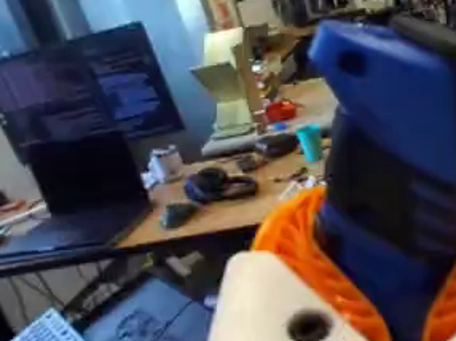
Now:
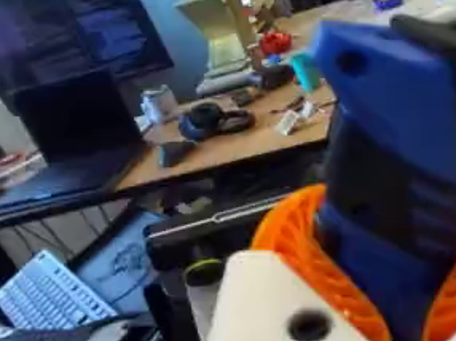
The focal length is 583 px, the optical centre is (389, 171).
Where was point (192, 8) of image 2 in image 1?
[204, 73]
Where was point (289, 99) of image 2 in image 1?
[292, 169]
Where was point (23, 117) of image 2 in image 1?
[33, 169]
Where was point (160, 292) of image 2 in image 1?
out of view
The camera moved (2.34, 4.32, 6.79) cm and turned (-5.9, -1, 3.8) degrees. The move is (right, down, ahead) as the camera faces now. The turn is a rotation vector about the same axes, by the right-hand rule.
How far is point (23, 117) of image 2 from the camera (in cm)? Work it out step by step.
Match in image 1: (33, 169)
Lens distortion: small
With the camera's turn undone = (33, 169) rotated by (5.9, 1, -3.8) degrees = (44, 132)
Shift in x = 44 - 23 = 21 px
Pixels from centre = 44 - 389 = -345 px
Depth = (focal length × move right - pixels from centre × move ahead) / shift = (583 × 2.34 - (-345) × 6.79) / 21 = (1364.22 - (-2342.55)) / 21 = 3706.77 / 21 = 176.5 cm
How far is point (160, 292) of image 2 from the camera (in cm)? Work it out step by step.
Match in image 1: out of view, so can't triangulate
Estimated depth ≈ 32.0 cm
